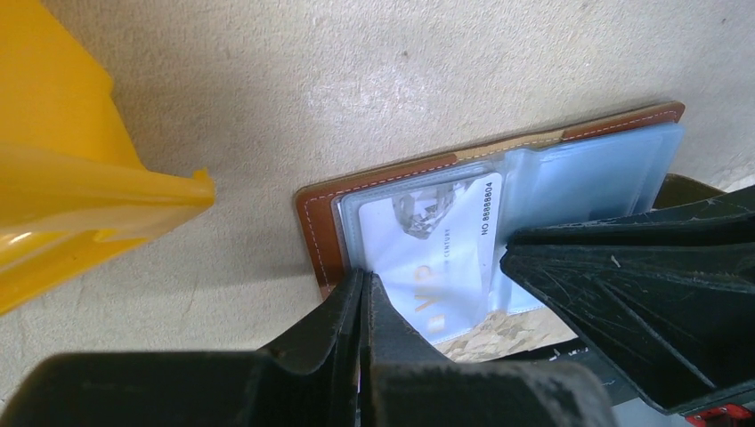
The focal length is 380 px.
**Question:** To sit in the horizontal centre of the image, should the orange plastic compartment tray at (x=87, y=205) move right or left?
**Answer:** Right

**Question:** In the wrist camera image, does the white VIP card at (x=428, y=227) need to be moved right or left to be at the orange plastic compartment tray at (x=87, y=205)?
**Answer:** Left

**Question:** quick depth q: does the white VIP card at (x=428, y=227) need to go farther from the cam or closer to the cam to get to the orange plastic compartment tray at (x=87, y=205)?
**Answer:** Closer

